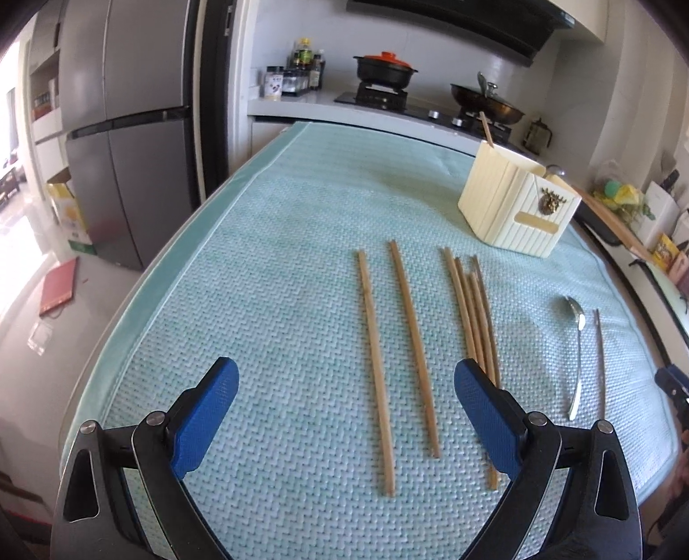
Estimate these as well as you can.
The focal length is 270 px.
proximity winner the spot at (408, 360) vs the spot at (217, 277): The spot at (408, 360)
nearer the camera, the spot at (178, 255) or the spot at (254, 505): The spot at (254, 505)
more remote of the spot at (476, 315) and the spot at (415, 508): The spot at (476, 315)
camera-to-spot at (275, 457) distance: 13.8 centimeters
